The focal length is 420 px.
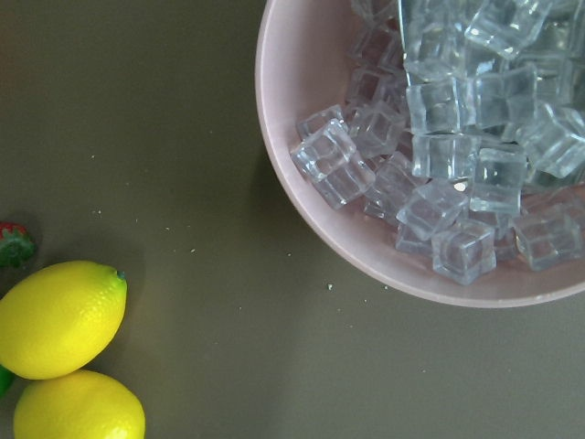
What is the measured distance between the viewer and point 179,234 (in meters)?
0.300

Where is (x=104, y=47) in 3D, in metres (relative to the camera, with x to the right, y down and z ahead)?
(-0.133, -0.120, 0.296)

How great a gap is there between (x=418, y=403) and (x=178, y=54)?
11.45 inches

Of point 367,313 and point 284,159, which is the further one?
point 367,313

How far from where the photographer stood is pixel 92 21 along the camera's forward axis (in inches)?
11.65

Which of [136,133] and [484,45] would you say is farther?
[136,133]

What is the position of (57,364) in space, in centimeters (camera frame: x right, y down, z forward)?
(-14.4, 8.9, 25.7)

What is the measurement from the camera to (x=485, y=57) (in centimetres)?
18.7

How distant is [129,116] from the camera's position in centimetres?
29.8

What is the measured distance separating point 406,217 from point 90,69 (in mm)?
242

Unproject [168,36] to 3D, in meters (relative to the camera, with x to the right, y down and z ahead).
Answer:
(-0.086, -0.125, 0.291)

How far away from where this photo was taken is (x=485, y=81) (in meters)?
0.183

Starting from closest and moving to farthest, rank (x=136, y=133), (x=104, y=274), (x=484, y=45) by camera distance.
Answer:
1. (x=484, y=45)
2. (x=104, y=274)
3. (x=136, y=133)

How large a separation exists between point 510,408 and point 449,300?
15.4cm

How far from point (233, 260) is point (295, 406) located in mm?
113

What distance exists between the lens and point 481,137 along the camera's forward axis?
0.636ft

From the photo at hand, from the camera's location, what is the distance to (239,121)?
11.39 inches

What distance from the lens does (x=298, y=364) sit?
297 millimetres

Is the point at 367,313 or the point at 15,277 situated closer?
the point at 367,313

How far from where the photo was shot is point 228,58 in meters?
0.287

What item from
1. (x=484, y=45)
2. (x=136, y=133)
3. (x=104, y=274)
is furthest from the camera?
(x=136, y=133)

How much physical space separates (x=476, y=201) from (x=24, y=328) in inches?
10.26

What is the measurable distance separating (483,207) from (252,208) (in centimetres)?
15.2
